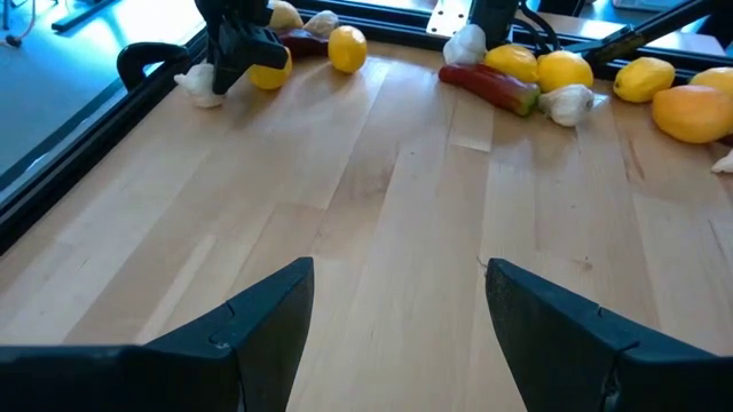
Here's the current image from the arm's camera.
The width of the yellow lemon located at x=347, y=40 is 4.9 cm.
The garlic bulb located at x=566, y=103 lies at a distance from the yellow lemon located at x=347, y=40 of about 26.4 cm.
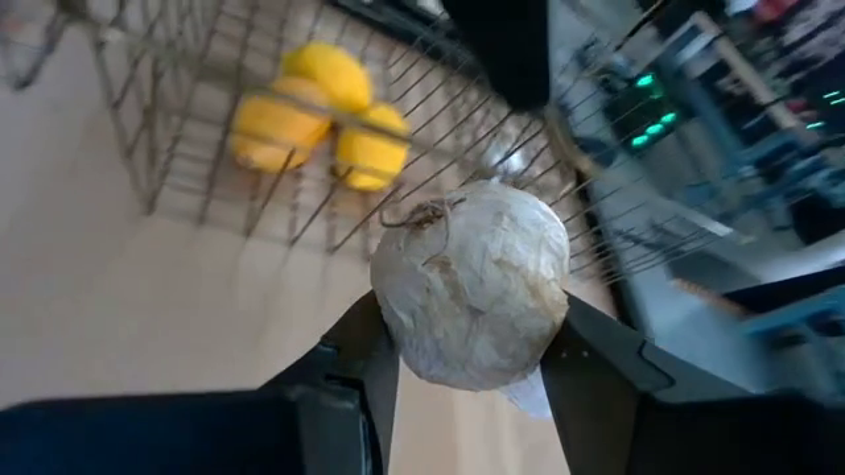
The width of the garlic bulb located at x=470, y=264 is 3.9 cm.
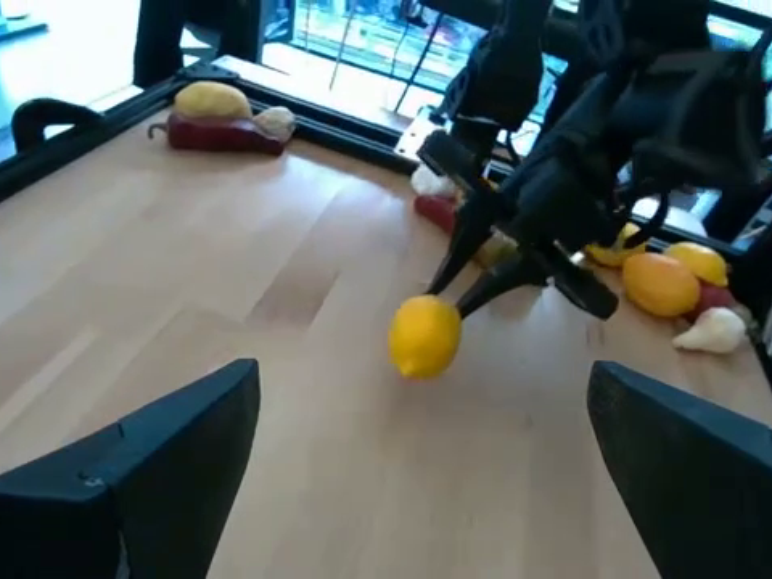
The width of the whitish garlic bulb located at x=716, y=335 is 5.0 cm.
